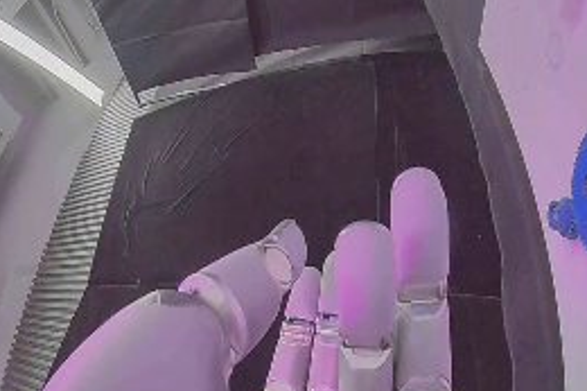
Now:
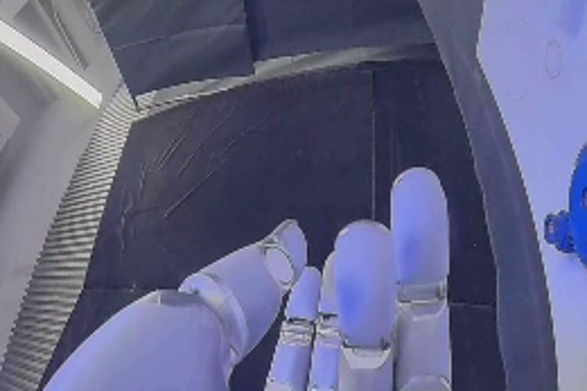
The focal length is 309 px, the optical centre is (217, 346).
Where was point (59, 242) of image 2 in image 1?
[63, 240]
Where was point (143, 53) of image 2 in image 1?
[144, 49]
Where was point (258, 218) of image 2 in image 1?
[261, 213]
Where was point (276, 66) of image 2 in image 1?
[278, 60]
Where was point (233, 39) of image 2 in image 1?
[235, 34]
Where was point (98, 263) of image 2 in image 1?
[102, 260]
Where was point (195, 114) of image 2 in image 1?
[197, 109]
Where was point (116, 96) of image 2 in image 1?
[117, 93]
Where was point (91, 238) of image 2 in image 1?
[95, 235]
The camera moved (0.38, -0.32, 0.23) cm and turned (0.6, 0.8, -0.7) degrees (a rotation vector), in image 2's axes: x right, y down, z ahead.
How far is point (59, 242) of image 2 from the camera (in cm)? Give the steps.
Match in image 1: (63, 240)
Lens distortion: too large to triangulate
Estimated depth ≈ 138.0 cm
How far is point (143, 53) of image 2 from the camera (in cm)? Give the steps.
Match in image 1: (144, 49)
Lens distortion: too large to triangulate
Estimated depth ≈ 100.1 cm
